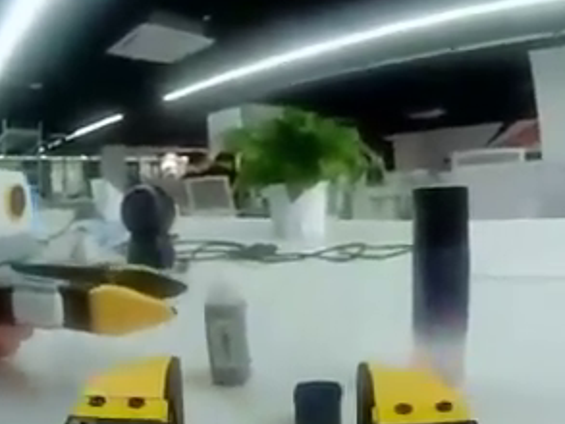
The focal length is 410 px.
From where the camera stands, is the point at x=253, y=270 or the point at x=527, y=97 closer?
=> the point at x=253, y=270
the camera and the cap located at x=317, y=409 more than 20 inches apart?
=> no
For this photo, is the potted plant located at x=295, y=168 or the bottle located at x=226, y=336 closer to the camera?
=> the bottle
